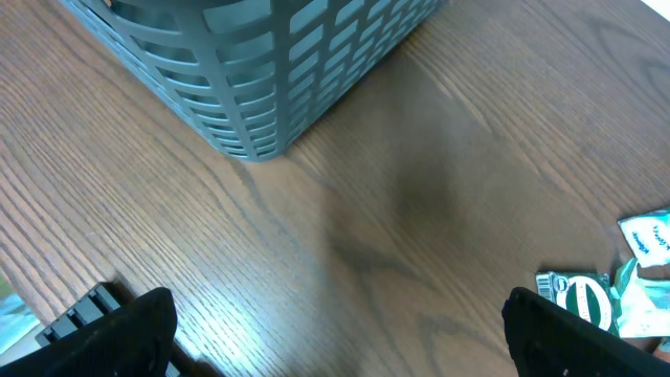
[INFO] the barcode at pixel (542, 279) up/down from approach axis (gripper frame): Down by 16.2 cm
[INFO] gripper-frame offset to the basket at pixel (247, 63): Left by 4.4 cm, up by 5.4 cm, forward by 10.7 cm
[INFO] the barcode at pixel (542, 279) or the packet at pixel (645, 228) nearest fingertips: The barcode
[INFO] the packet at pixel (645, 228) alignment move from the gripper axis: Right by 33.8 cm, down by 12.9 cm
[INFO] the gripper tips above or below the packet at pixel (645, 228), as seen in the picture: Below
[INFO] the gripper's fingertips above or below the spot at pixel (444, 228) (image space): Below
